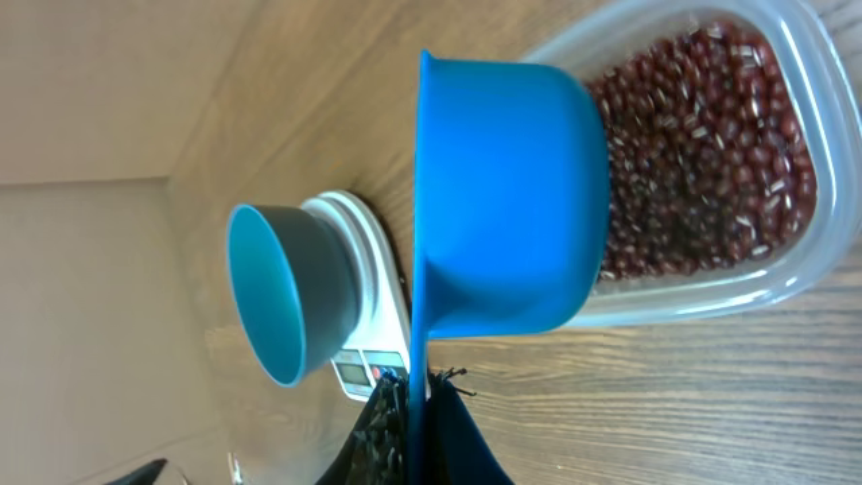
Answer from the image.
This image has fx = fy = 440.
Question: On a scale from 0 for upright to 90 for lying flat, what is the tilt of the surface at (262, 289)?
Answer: roughly 16°

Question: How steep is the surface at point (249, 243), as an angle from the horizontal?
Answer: roughly 77°

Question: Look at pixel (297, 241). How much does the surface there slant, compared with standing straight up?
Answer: roughly 14°

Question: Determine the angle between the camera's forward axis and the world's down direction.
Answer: roughly 49°

